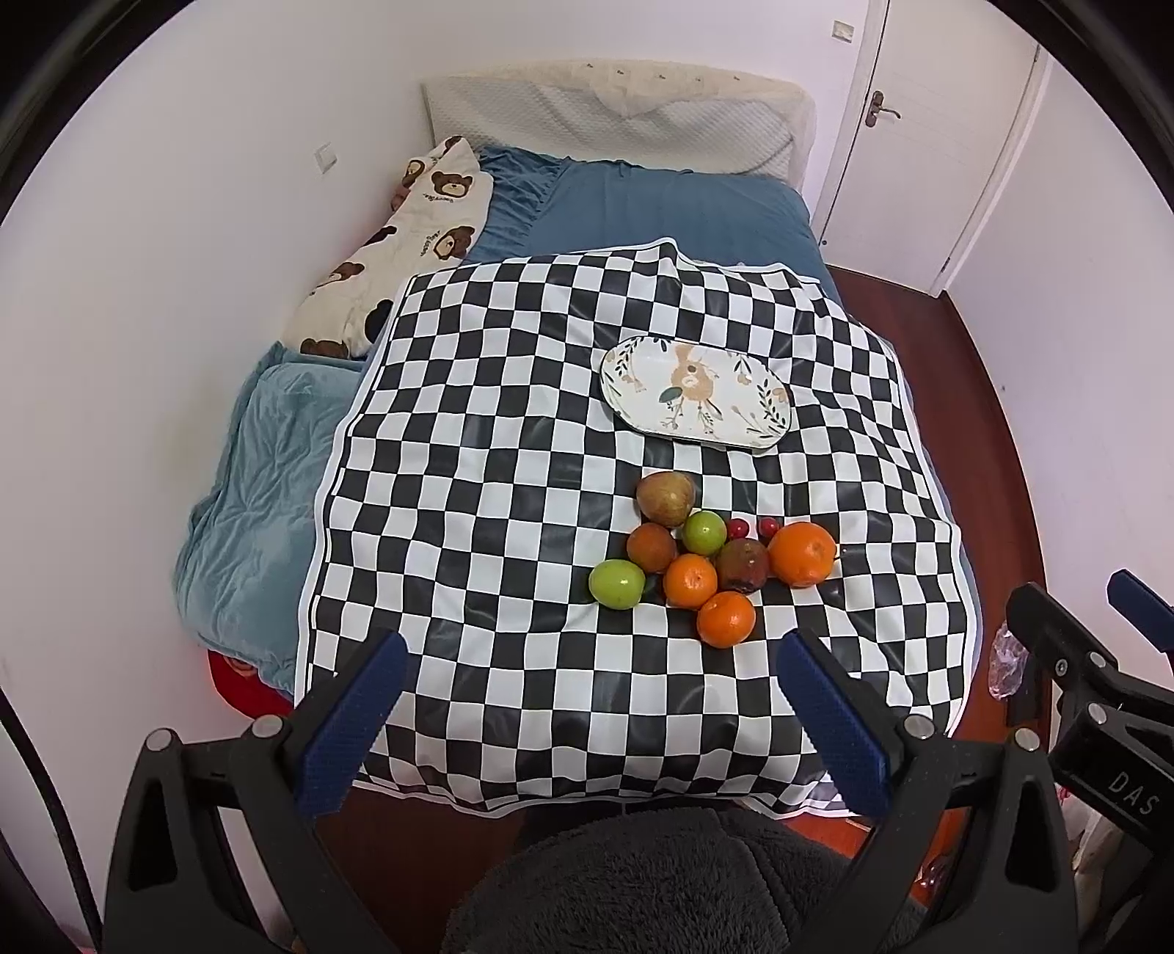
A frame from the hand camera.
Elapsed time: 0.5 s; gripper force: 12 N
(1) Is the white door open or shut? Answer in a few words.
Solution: It is shut
(2) Where along the depth axis is the bear-print pillow located at (399, 243), counting from the camera? Measure in metres. Answer in JSON.
Solution: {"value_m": 1.119}
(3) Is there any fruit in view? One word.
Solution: Yes
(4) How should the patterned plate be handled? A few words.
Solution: Grip the rim, keep it level
(5) Hey, how wide's the brownish pear located at (664, 498)? Measure in metres. Answer in JSON.
Solution: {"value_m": 0.066}
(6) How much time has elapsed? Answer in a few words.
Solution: 0.5 s
